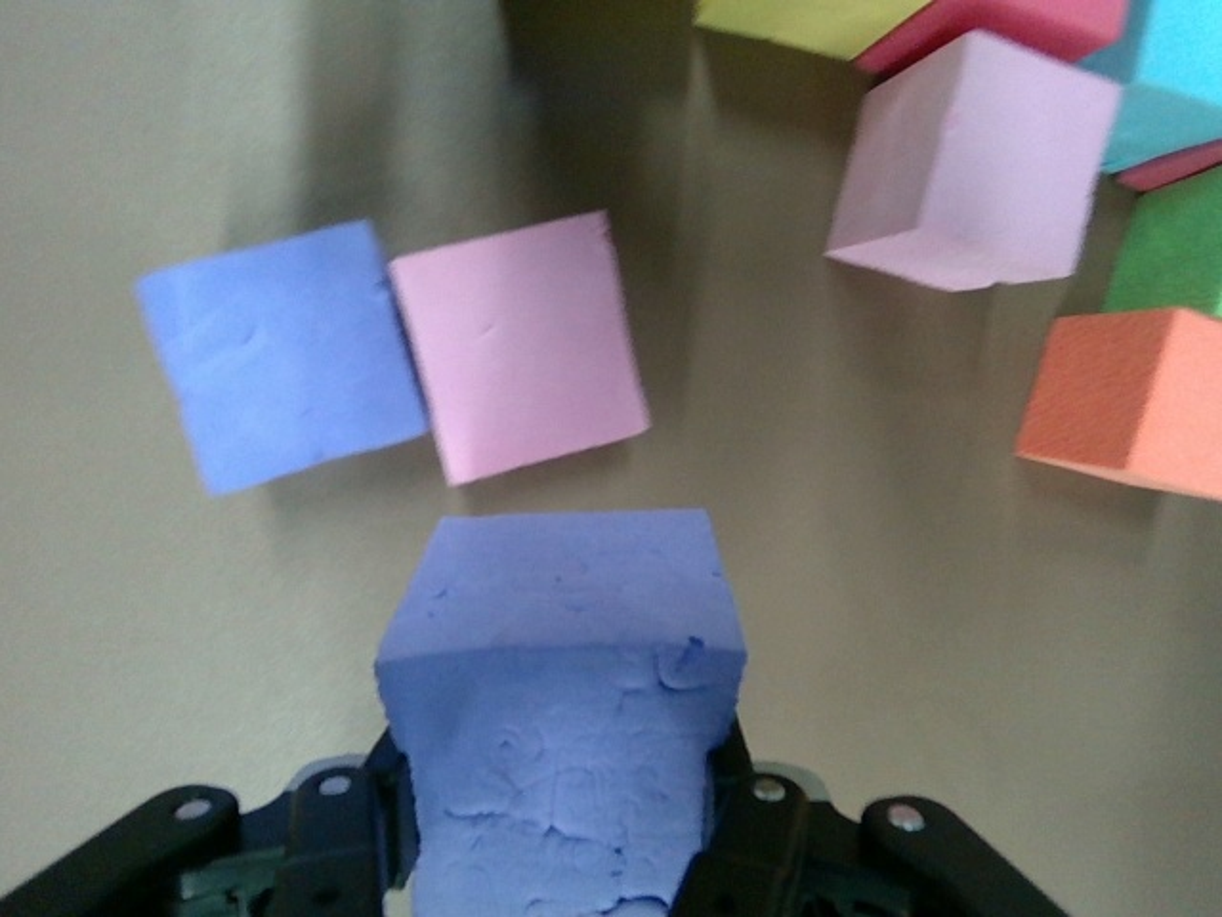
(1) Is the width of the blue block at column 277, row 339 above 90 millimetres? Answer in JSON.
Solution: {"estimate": false}
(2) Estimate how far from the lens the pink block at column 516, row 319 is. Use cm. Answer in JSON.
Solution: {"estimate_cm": 20.4}
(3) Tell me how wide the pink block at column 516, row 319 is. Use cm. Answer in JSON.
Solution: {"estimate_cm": 5.9}
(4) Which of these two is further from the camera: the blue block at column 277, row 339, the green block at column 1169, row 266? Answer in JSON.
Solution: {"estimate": "green block"}
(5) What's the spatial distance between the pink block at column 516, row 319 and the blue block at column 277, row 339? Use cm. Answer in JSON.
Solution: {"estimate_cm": 6.3}
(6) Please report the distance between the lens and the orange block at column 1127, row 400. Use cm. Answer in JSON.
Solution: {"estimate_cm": 26.5}
